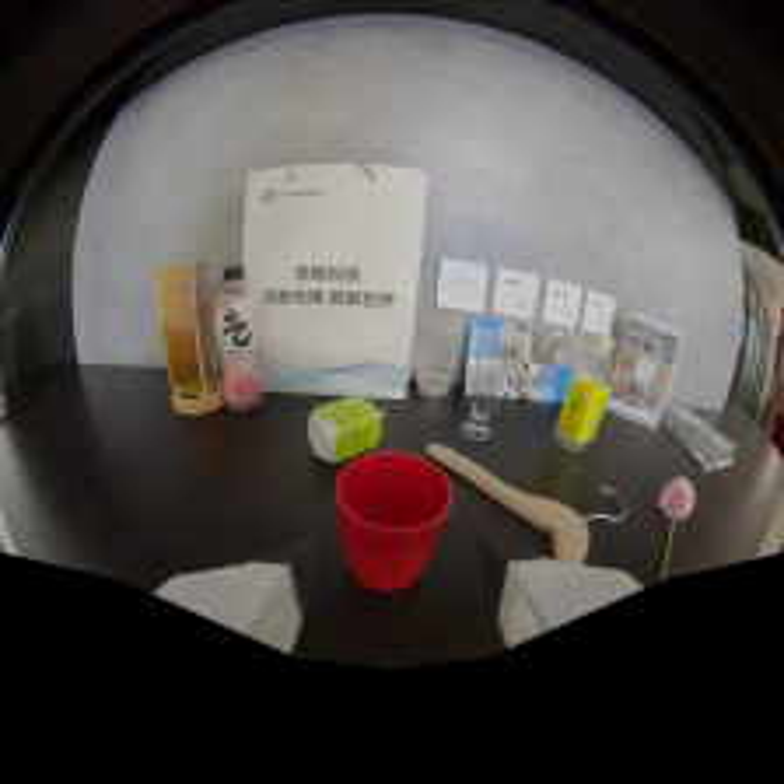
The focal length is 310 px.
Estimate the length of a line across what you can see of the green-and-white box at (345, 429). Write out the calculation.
Real span ≈ 8.4 cm
Edges: (309, 440), (379, 420)
Span in pixels = √((379 − 309)² + (440 − 420)²) = 73 px
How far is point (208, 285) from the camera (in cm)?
37.0
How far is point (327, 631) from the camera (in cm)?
16.0
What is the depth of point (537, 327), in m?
0.520
